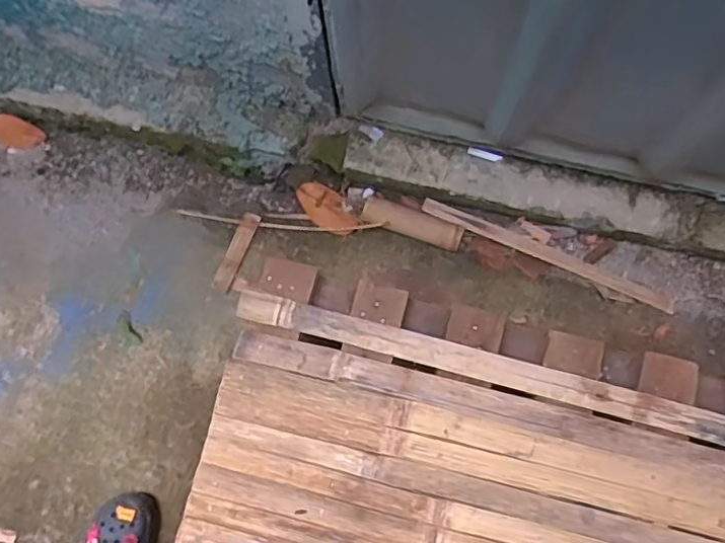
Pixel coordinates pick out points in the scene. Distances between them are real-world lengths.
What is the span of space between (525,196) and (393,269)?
267mm

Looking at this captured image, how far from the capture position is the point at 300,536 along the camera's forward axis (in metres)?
0.64

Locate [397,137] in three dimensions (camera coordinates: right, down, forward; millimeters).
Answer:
(64, -243, 1131)

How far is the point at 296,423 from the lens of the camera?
65.6 cm

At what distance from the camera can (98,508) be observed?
1.06 m

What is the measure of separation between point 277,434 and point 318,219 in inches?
22.87

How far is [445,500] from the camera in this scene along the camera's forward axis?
630 mm

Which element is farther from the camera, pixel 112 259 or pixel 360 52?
pixel 112 259

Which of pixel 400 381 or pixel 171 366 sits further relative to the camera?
pixel 171 366

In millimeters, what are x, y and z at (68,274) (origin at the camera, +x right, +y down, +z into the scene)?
(-536, 5, 1161)

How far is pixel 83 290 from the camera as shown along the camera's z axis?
1.16 m

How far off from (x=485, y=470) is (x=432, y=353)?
0.427 feet

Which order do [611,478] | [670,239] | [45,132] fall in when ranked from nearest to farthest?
1. [611,478]
2. [670,239]
3. [45,132]

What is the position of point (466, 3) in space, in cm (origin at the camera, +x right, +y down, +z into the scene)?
(12.9, -33.0, 76.7)

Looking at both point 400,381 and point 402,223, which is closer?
point 400,381

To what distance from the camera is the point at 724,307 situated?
1101 mm

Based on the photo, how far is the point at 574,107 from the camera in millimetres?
1023

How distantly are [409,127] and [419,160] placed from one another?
6.6cm

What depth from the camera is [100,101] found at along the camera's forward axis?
1.15m

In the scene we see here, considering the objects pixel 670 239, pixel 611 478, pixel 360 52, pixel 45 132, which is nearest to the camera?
pixel 611 478

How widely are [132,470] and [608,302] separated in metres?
0.88

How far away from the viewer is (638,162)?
1.00 meters

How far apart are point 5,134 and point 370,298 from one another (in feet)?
3.06
